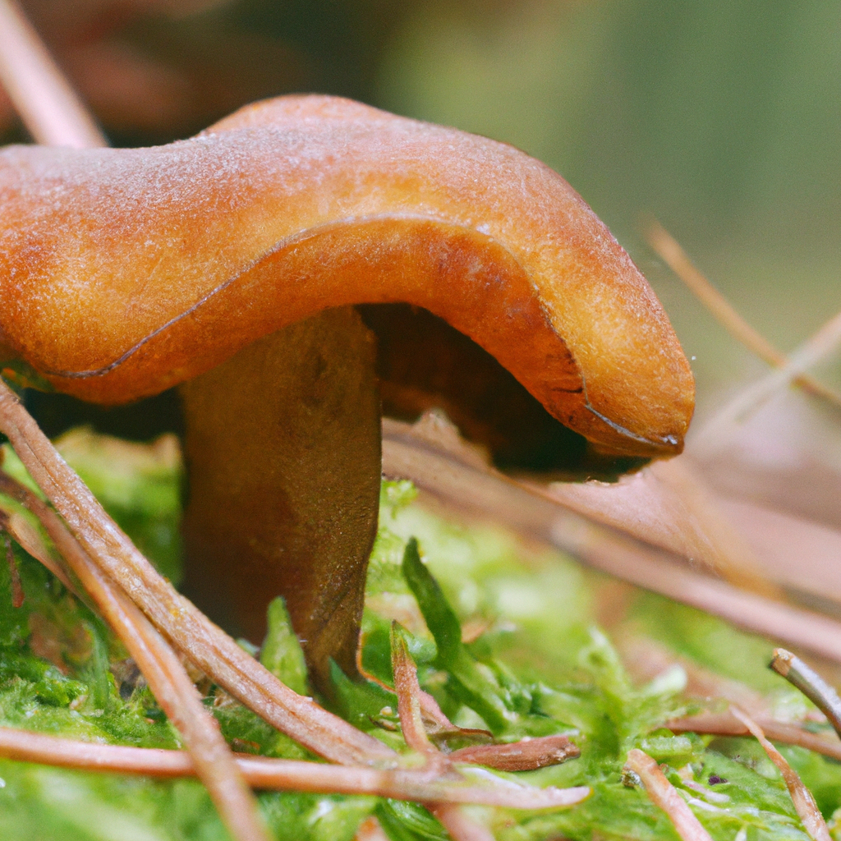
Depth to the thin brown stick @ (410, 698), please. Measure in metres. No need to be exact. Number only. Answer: 0.06
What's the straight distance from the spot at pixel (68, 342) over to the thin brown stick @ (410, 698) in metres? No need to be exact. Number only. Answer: 0.03
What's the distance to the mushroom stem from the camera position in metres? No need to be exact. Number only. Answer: 0.07
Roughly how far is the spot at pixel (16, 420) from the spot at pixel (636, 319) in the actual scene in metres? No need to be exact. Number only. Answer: 0.04
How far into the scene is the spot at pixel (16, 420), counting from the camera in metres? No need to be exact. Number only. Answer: 0.06
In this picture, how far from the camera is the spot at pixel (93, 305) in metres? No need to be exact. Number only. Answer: 0.06
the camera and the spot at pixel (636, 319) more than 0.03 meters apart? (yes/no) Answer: yes
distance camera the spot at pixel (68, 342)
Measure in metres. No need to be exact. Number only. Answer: 0.06
